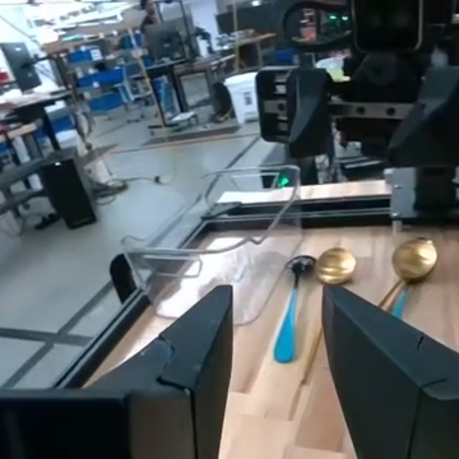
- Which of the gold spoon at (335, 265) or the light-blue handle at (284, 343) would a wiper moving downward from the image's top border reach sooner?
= the gold spoon
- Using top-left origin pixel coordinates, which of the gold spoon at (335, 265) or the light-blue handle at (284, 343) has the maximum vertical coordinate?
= the light-blue handle
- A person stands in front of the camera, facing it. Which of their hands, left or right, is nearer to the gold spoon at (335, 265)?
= left
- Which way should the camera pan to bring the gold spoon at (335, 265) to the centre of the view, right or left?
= right
